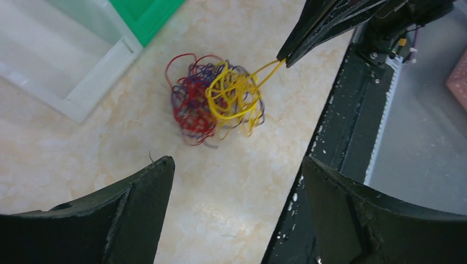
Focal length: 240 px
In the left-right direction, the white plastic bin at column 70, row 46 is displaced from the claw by 212 millimeters left.
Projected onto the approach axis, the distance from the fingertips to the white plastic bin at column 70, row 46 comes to 193 millimeters.
